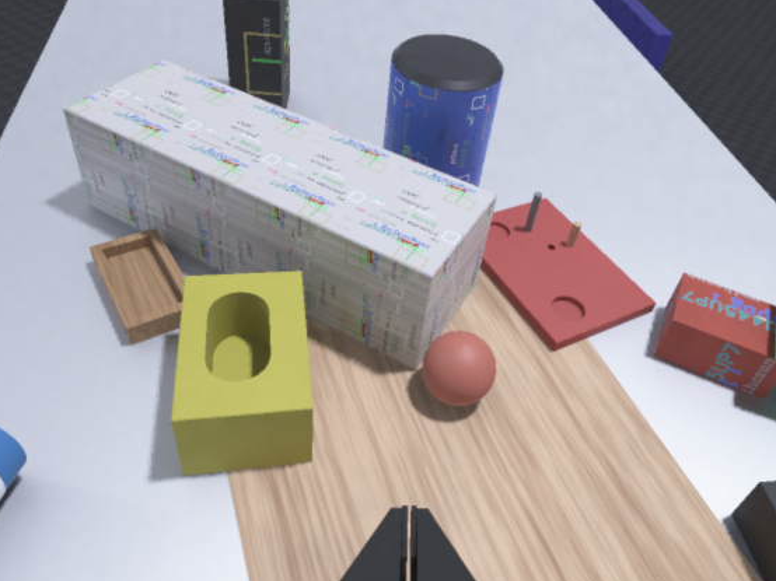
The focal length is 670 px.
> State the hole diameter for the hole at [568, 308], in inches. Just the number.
0.9
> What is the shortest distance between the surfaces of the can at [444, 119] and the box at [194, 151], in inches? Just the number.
1.4
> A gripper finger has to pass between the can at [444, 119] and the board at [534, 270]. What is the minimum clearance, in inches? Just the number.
0.4
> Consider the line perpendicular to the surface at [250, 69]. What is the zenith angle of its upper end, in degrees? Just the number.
90
